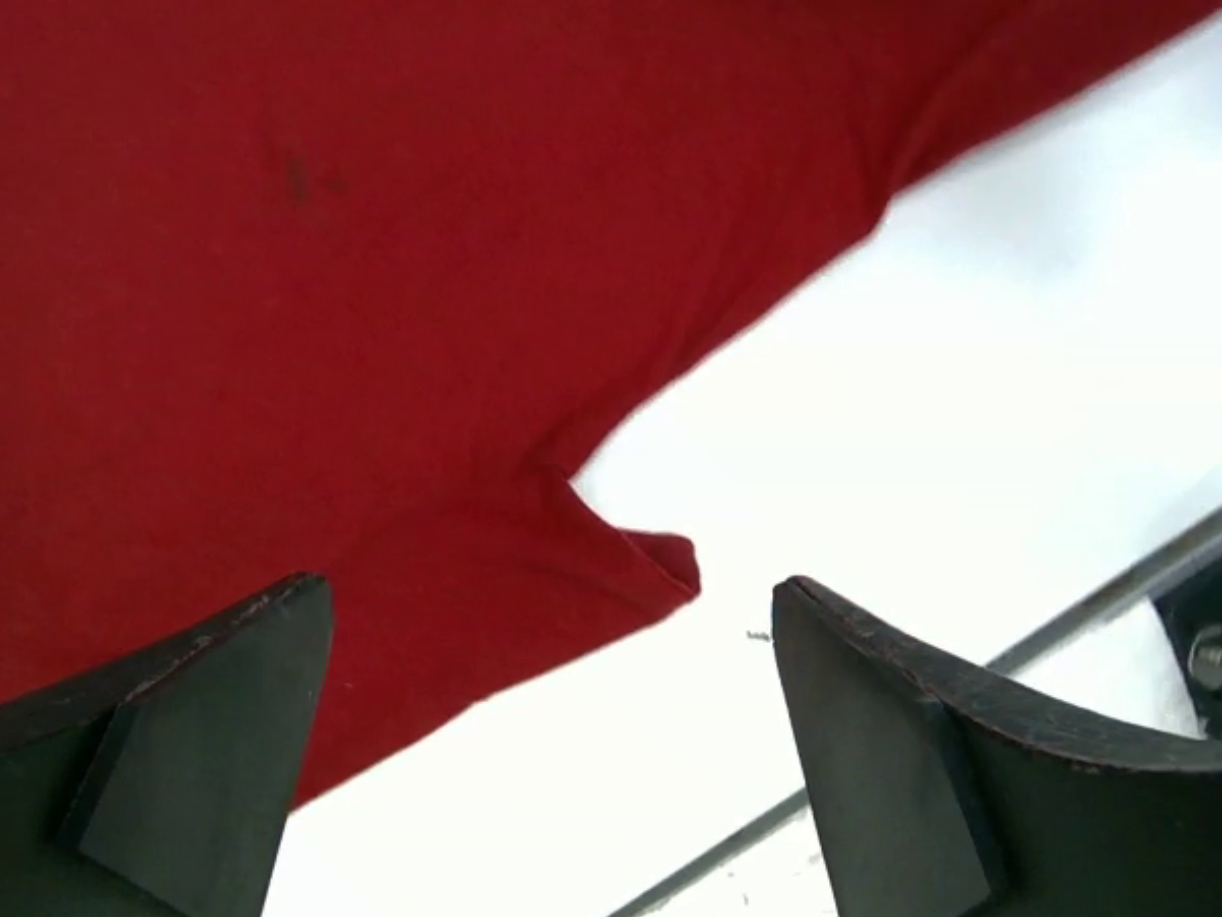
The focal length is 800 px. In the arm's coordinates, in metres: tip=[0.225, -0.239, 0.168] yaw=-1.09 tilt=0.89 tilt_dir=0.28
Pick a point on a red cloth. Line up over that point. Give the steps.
Red cloth: pixel (303, 283)
Spot straight below the gripper: (473, 536)
Gap right in the picture: about -0.058 m
Gap up in the picture: about 0.089 m
Picture right, in the arm's axes = (cos(yaw), sin(yaw)) = (cos(-1.09), sin(-1.09)) = (0.462, -0.887)
Picture up, in the arm's axes = (-sin(yaw), cos(yaw)) = (0.887, 0.462)
Move = gap right * picture right + gap up * picture up = -0.058 * (0.462, -0.887) + 0.089 * (0.887, 0.462) = (0.052, 0.093) m
New position = tip + move = (0.225, -0.239) + (0.052, 0.093) = (0.277, -0.146) m
Distance to move = sqrt(0.052^2 + 0.093^2) = 0.107 m
Lined up to begin with (within 0.02 m)? 0.107 >= 0.02, so no
